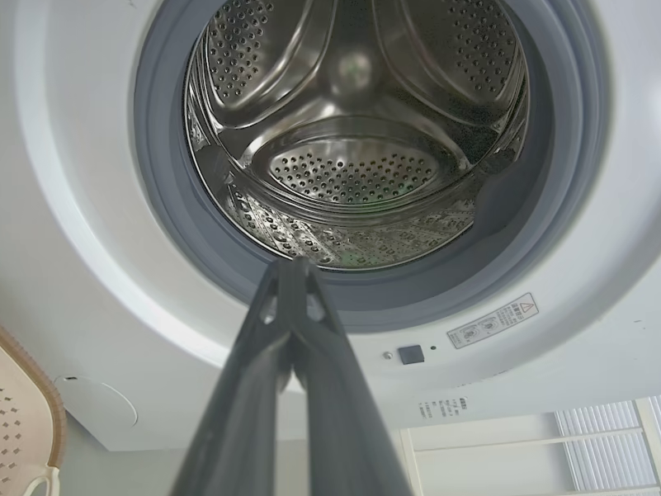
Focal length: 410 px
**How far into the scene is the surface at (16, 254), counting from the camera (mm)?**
about 367 millimeters

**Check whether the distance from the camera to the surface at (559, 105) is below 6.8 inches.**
no

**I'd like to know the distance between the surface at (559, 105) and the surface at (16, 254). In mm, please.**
about 476 millimeters

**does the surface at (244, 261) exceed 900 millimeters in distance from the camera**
no

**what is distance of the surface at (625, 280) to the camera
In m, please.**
about 0.34 meters

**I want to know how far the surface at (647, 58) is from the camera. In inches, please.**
about 10 inches

